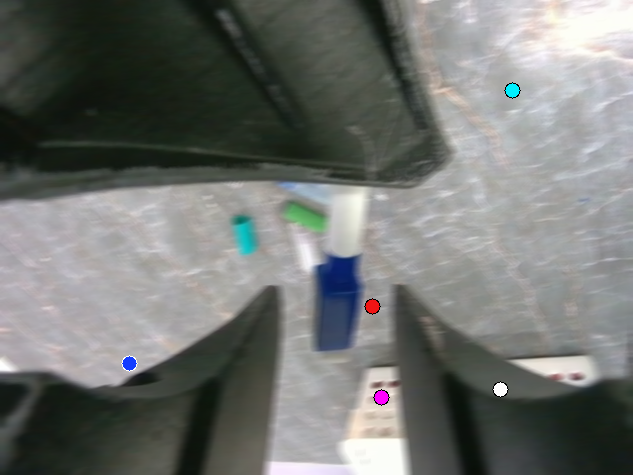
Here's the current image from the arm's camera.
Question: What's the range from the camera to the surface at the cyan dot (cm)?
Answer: 23.2

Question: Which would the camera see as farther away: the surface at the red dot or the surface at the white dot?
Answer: surface at the red dot

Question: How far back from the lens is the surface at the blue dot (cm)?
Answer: 50.4

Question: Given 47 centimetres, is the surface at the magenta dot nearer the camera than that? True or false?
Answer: true

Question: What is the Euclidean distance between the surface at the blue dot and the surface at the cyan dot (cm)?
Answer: 48.0

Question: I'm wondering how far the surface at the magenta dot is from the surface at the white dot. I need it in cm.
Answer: 32.8

